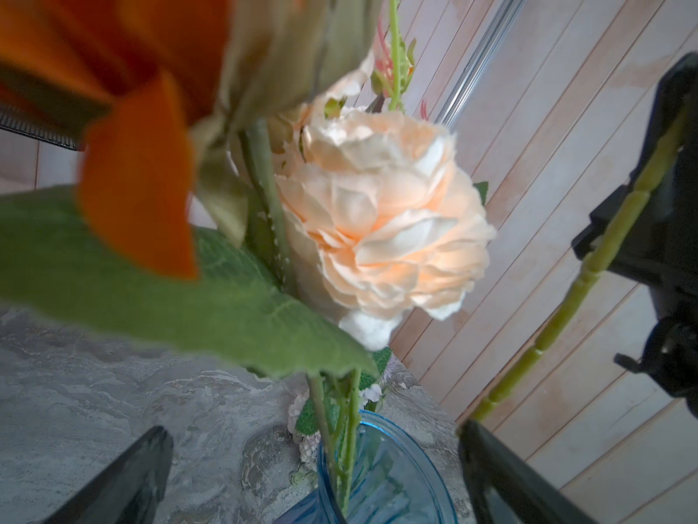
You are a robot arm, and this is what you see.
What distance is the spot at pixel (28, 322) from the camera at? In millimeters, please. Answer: 346 millimeters
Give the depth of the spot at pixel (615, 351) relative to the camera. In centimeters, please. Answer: 62.6 centimeters
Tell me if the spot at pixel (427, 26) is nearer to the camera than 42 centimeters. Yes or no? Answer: No
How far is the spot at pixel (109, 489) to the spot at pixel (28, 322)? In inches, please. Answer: 18.9 inches
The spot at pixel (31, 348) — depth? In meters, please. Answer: 0.324 meters
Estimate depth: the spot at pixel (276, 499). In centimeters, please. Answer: 34.9 centimeters
